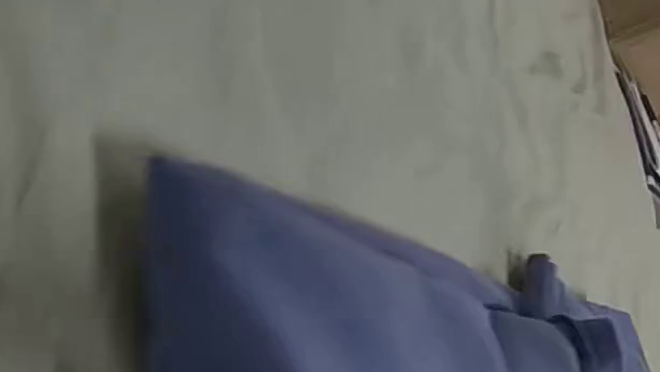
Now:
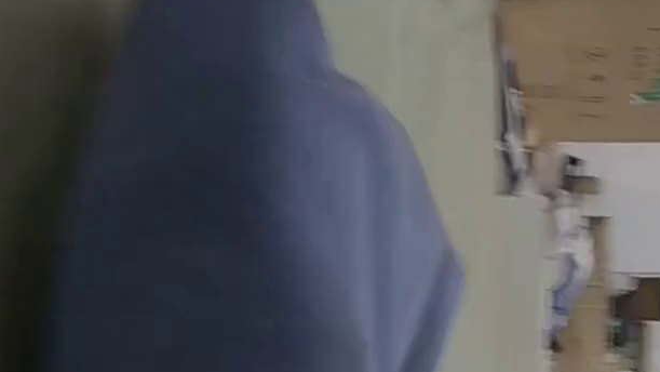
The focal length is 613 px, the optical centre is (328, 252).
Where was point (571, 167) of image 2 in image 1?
out of view
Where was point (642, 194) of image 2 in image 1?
out of view
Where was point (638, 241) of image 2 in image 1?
out of view
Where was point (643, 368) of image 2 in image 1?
out of view
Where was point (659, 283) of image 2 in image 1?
out of view
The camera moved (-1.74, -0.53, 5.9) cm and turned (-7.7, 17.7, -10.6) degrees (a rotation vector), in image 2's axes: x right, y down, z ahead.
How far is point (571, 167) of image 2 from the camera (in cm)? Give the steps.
Same point in image 1: out of view, so can't triangulate
Depth ~ 167.1 cm
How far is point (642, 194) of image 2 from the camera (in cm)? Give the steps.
Same point in image 1: out of view, so can't triangulate
Depth ~ 277.4 cm
